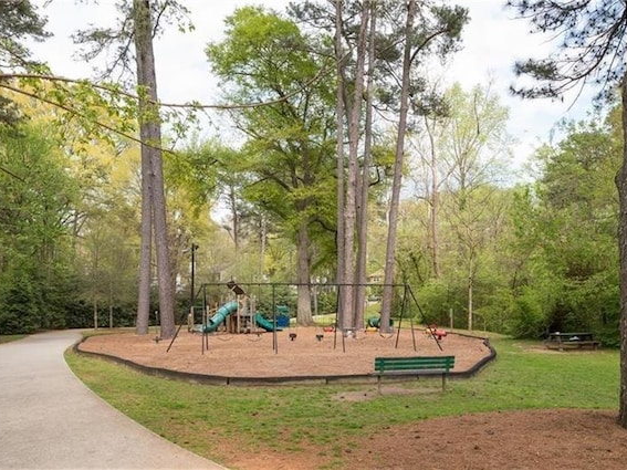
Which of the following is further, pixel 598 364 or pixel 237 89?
pixel 237 89

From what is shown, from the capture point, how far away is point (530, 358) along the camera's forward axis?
44.7ft

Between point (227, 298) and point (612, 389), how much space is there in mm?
20419

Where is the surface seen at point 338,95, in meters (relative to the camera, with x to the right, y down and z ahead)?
(1.04, -5.68, 21.19)

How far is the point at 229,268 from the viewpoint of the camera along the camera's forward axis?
37.8m

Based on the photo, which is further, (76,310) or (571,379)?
(76,310)

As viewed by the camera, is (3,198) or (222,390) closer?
(222,390)

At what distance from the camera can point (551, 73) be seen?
342 inches

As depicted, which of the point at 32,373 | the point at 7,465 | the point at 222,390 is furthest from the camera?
the point at 32,373

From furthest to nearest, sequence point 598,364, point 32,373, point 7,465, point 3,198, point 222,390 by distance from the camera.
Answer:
point 3,198
point 598,364
point 32,373
point 222,390
point 7,465

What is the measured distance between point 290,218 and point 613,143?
558 inches

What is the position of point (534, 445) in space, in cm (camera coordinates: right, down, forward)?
(217, 206, 510)

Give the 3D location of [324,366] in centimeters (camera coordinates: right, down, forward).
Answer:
(24, 287, 1132)

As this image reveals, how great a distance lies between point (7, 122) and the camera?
16.0 metres

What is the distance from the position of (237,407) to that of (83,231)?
29844 millimetres

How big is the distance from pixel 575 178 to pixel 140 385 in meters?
18.5

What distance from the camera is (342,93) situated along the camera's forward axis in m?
22.3

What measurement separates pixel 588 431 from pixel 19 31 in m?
19.3

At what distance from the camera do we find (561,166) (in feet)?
71.4

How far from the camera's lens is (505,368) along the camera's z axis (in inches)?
455

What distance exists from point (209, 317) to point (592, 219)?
15.0 meters

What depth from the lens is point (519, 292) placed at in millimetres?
21681

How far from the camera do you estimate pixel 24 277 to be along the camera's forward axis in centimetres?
2424
